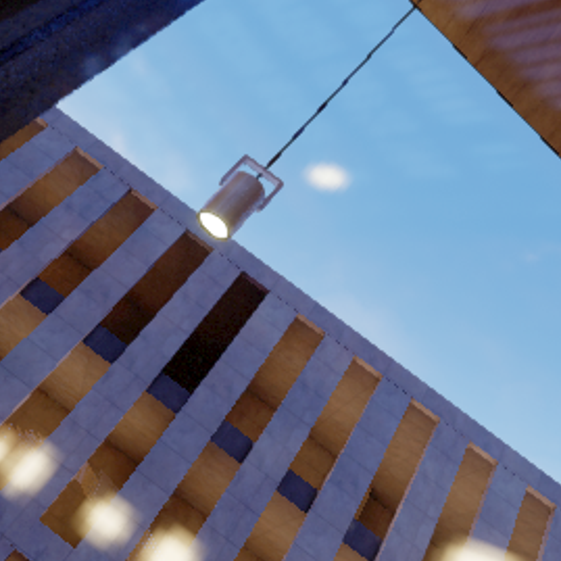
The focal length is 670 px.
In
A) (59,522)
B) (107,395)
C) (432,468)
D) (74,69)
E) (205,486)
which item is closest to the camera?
(74,69)

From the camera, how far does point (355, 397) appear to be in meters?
21.5

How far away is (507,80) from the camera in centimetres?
496

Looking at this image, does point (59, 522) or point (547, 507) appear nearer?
point (547, 507)

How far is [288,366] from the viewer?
2251 cm

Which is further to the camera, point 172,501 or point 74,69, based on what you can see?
point 172,501

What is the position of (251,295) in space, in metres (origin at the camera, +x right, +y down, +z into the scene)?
(-0.75, 0.25, 20.47)

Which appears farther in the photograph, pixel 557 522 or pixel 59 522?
pixel 59 522

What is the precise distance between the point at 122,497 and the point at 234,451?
2.79 meters

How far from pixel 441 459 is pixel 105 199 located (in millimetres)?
11727

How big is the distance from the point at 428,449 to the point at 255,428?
310 inches

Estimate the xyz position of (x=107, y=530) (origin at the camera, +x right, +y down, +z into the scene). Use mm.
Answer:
(-3566, 5121, 16486)

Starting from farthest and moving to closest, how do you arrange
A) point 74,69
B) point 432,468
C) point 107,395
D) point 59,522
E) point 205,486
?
point 59,522
point 205,486
point 432,468
point 107,395
point 74,69

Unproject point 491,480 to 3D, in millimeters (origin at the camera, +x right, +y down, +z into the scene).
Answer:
(5929, 5329, 19385)

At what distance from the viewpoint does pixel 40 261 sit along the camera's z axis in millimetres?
18284

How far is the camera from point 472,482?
21.3m

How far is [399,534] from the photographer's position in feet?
59.5

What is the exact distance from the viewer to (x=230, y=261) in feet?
64.7

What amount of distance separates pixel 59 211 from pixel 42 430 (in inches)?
316

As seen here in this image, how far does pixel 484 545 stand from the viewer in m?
18.6

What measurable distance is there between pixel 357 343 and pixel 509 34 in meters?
15.5

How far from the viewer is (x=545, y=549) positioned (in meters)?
19.0

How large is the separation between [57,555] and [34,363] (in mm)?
4091
